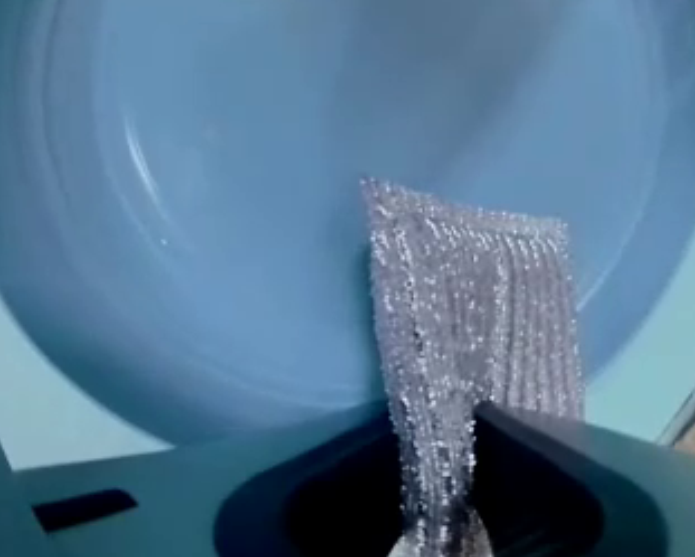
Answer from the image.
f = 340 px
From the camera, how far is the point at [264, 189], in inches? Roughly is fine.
In this image, the depth of the point at [264, 189] is roughly 4 inches.
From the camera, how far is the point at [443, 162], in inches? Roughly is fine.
In this image, the depth of the point at [443, 162] is roughly 4 inches.
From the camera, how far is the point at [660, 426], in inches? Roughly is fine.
In this image, the depth of the point at [660, 426] is roughly 7 inches.
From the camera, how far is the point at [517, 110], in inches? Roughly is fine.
In this image, the depth of the point at [517, 110] is roughly 4 inches.
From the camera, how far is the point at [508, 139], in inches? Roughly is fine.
In this image, the depth of the point at [508, 139] is roughly 4 inches.
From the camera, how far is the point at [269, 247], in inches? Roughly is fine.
In this image, the depth of the point at [269, 247] is roughly 4 inches.
